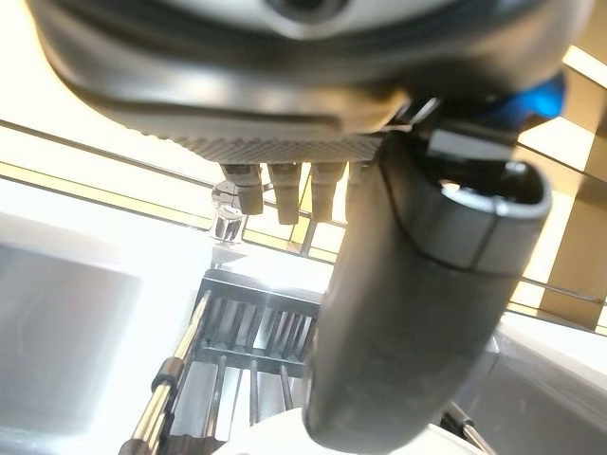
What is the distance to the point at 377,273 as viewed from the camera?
0.059 meters

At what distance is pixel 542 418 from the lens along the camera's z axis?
32.5 cm

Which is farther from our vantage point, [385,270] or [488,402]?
[488,402]

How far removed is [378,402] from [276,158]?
0.071 metres

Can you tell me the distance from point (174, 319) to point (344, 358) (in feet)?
0.912

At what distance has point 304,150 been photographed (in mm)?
77

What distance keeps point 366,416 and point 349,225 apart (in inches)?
2.06

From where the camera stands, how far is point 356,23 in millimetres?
41

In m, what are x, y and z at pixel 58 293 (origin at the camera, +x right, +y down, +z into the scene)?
(-0.238, 0.047, 0.269)

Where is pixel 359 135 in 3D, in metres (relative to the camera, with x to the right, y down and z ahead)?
(0.010, -0.025, 0.067)

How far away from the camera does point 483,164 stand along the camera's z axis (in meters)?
0.053

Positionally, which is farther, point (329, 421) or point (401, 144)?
point (329, 421)

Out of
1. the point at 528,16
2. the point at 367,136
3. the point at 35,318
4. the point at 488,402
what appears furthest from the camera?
the point at 488,402

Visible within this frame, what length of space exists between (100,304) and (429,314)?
322mm

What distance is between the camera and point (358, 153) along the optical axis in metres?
0.076

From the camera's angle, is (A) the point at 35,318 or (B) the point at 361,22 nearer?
(B) the point at 361,22

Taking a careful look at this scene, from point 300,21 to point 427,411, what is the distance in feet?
0.278

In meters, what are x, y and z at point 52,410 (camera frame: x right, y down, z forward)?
(-0.256, 0.164, 0.282)

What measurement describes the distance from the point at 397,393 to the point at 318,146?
64 mm

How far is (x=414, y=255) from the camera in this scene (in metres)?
0.052

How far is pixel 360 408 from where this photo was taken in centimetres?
7.8

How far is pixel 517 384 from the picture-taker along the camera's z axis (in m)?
0.360

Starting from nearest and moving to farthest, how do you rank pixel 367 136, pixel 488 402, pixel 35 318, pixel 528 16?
pixel 528 16
pixel 367 136
pixel 35 318
pixel 488 402
